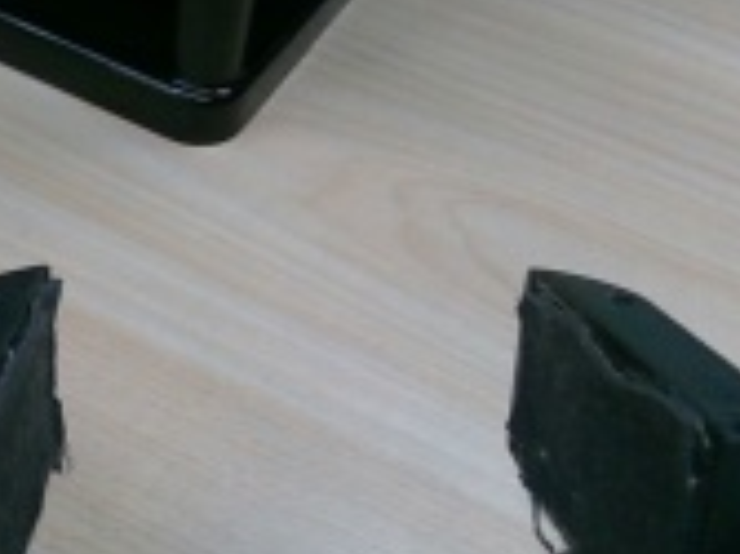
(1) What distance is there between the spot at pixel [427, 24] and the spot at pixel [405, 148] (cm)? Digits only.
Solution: 6
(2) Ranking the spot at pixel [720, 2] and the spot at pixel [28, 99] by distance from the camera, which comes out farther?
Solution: spot at pixel [720, 2]
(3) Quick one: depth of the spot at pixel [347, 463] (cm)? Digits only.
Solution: 17
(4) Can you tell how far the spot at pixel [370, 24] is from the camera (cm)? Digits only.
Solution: 27
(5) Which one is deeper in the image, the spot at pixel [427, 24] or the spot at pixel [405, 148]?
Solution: spot at pixel [427, 24]
